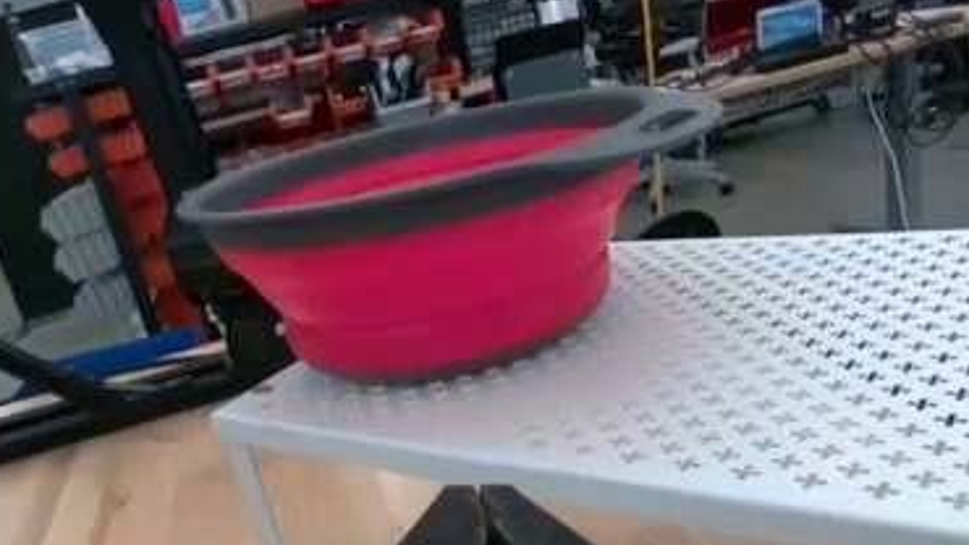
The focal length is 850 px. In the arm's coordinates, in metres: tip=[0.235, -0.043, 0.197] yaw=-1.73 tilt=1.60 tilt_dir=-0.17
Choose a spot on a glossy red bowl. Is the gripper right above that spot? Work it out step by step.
Glossy red bowl: at (428, 252)
Where the gripper would land: below the picture
Gap right in the picture ≈ 0.001 m
Gap up in the picture ≈ 0.169 m
Picture right, in the arm's axes = (cos(yaw), sin(yaw)) = (cos(-1.73), sin(-1.73)) = (-0.159, -0.987)
Picture up, in the arm's axes = (-sin(yaw), cos(yaw)) = (0.987, -0.159)
Move = gap right × picture right + gap up × picture up = 0.001 × (-0.159, -0.987) + 0.169 × (0.987, -0.159) = (0.167, -0.028) m
Goal = tip + move = (0.235, -0.043) + (0.167, -0.028) = (0.402, -0.071) m
Length of the move = √(0.167² + (-0.028)²) = 0.169 m
Lined up (within 0.02 m)? 0.169 ≥ 0.02, so no
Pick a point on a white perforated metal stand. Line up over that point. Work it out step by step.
White perforated metal stand: at (912, 410)
Where the gripper would land: below the picture
Gap right in the picture ≈ 0.119 m
Gap up in the picture ≈ 0.113 m
Picture right, in the arm's axes = (cos(yaw), sin(yaw)) = (cos(-1.73), sin(-1.73)) = (-0.159, -0.987)
Picture up, in the arm's axes = (-sin(yaw), cos(yaw)) = (0.987, -0.159)
Move = gap right × picture right + gap up × picture up = 0.119 × (-0.159, -0.987) + 0.113 × (0.987, -0.159) = (0.093, -0.135) m
Goal = tip + move = (0.235, -0.043) + (0.093, -0.135) = (0.328, -0.178) m
Length of the move = √(0.093² + (-0.135)²) = 0.164 m
Already lined up (within 0.02 m)? 0.164 ≥ 0.02, so no
